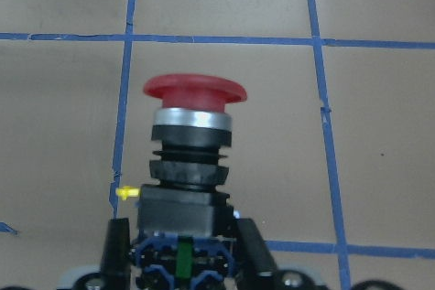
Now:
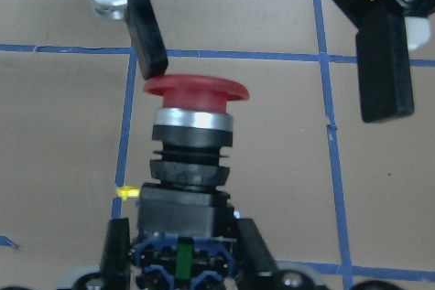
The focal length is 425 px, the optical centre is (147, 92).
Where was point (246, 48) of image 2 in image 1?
[240, 34]
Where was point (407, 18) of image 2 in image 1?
moved
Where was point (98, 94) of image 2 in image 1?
[93, 81]
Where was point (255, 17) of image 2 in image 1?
[248, 3]
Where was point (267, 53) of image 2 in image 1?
[261, 38]
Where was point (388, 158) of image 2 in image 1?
[381, 139]
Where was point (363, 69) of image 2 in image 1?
moved
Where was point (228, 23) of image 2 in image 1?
[222, 8]
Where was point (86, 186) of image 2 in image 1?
[83, 171]
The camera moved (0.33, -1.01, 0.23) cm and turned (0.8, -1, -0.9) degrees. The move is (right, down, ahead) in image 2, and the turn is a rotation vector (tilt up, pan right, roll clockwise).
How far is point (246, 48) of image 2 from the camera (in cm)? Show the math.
Match in image 1: (240, 34)
Lens distortion: small
Corrected for the turn = (240, 34) rotated by (-0.8, 1, 0.9) degrees = (248, 41)
Shift in y = 41 - 48 = -7 px, too small to triangulate
Estimated depth ~ 54.9 cm
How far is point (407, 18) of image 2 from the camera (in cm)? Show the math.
Match in image 1: it moved, so can't triangulate
Estimated depth ~ 16.0 cm
